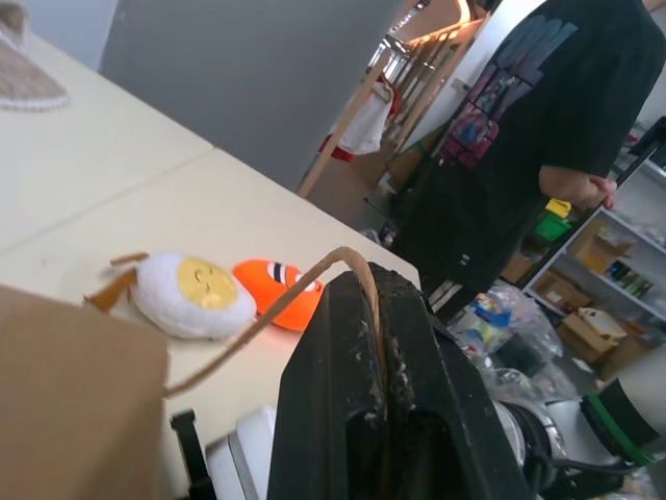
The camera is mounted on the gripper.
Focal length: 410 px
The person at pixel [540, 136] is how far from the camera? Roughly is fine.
85 centimeters
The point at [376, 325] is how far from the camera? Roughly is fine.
7 centimeters
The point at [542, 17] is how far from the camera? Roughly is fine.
86 centimeters
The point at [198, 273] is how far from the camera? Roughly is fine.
31 centimeters
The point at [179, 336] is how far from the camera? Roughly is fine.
31 centimeters
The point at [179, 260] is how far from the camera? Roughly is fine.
31 centimeters
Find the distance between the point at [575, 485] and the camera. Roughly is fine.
29 centimeters
